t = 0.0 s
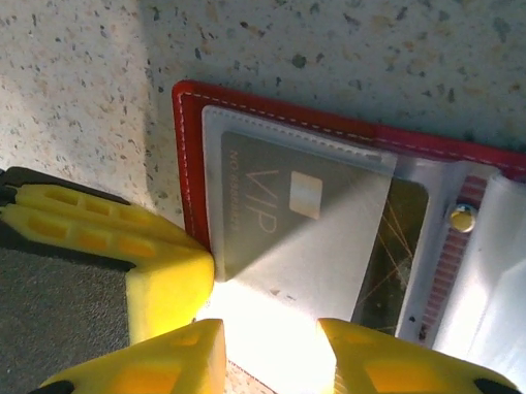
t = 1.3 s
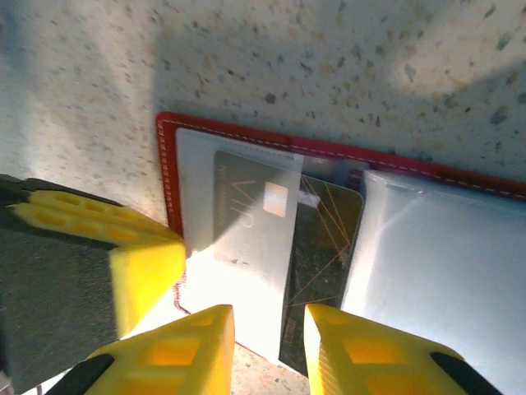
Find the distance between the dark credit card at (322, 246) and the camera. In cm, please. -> 10.7
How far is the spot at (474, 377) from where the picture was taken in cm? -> 5.5
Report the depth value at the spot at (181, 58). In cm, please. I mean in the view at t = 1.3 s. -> 11.7
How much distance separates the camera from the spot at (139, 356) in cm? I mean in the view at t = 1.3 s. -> 6.4
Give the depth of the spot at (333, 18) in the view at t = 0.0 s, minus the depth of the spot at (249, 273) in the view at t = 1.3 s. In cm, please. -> -4.4
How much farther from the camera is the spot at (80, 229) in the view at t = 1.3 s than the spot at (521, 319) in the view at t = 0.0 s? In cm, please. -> 2.7
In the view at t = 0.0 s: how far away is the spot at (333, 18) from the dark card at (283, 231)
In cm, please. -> 5.5
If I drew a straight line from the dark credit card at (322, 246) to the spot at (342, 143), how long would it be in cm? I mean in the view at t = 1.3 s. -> 3.4
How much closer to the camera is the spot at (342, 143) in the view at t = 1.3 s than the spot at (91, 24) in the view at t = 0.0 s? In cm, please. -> 2.9
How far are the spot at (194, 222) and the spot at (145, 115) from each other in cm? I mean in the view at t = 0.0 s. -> 3.8
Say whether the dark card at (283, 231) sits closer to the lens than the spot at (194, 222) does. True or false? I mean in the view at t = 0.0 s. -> True.
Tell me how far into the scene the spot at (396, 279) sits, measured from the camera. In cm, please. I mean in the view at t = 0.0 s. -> 9.9
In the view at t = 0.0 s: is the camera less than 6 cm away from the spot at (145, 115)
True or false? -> False.
